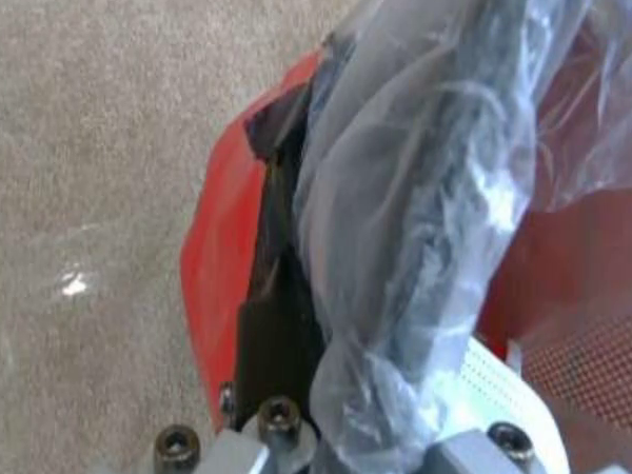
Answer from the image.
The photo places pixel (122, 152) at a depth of 400 mm.
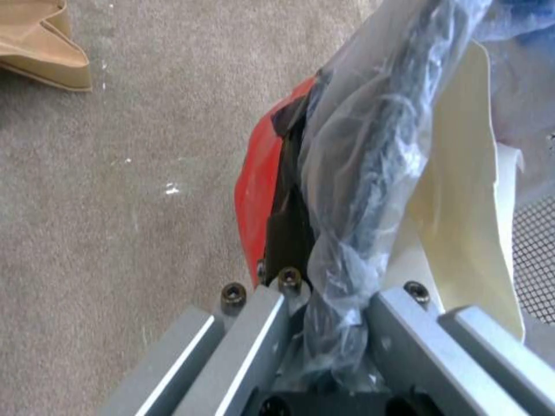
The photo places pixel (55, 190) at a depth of 331 mm.
